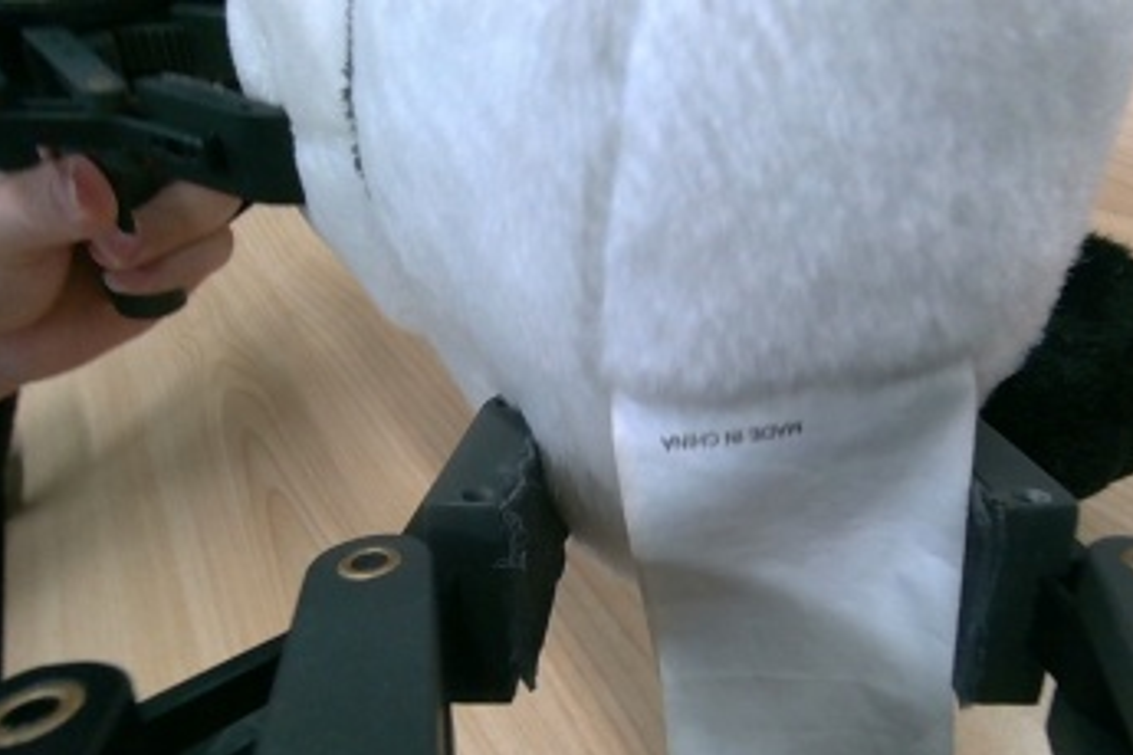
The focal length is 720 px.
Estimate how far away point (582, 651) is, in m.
0.20
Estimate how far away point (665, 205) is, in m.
0.06
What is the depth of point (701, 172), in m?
0.06
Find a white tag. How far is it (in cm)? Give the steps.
Pixel: (793, 494)
Edge pixels: (645, 590), (960, 574)
Size in pixels = √((960 - 645)² + (590 - 574)²) = 315 px
True size ≈ 3.4 cm
Depth = focal length × true size / size in pixels = 720 × 3.4 / 315 = 7.8 cm
